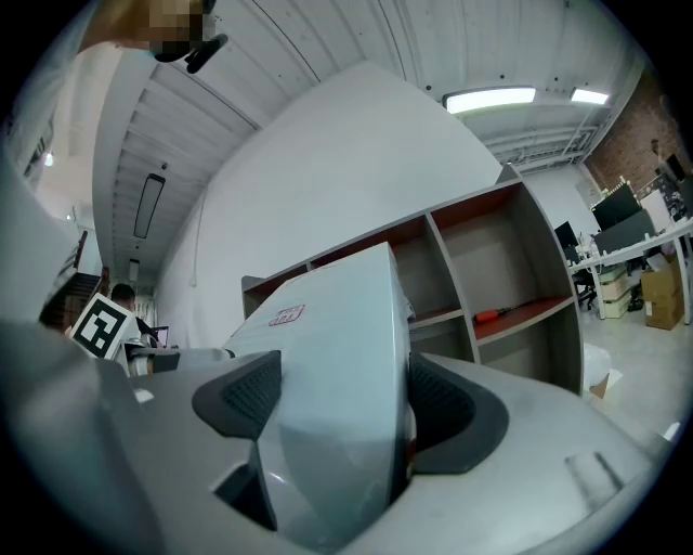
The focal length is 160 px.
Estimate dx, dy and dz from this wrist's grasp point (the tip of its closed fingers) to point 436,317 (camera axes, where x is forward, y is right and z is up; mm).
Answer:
(171, 175, -24)

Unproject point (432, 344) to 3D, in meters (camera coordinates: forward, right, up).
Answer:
(0.380, 0.223, -0.178)

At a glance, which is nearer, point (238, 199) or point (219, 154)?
point (238, 199)

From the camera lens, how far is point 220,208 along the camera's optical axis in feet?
3.467

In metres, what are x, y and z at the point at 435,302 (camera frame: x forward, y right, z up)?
(0.394, 0.232, -0.071)

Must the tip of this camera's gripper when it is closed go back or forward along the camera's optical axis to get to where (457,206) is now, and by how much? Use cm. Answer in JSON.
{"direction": "forward", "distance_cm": 19.7}

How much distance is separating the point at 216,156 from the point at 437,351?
7.822ft

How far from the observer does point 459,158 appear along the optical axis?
0.401 meters

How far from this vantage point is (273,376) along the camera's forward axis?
8.0 cm

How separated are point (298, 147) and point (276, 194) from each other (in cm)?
29.9

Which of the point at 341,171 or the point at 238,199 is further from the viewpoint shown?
the point at 238,199

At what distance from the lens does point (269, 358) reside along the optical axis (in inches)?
3.12

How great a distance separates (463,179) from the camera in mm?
392

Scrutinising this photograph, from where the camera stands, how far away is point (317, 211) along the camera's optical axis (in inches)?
23.69

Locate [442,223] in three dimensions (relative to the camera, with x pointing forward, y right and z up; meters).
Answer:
(0.375, 0.245, 0.133)

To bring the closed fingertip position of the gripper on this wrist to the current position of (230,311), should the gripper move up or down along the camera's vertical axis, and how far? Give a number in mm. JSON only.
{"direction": "down", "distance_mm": 146}

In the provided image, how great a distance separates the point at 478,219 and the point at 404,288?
28.9 cm

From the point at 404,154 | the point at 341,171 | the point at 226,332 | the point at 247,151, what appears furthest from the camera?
the point at 247,151

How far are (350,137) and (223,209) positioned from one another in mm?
1044

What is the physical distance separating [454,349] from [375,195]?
1.687ft

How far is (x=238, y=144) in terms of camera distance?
1220 mm

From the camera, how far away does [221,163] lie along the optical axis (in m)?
1.344

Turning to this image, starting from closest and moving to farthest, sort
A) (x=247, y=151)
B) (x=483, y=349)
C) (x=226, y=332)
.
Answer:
(x=483, y=349)
(x=226, y=332)
(x=247, y=151)

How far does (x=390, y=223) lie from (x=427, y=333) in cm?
28.6

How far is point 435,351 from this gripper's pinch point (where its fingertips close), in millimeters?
387

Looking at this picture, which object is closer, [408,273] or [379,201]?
[408,273]

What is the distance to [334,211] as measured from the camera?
57.0 centimetres
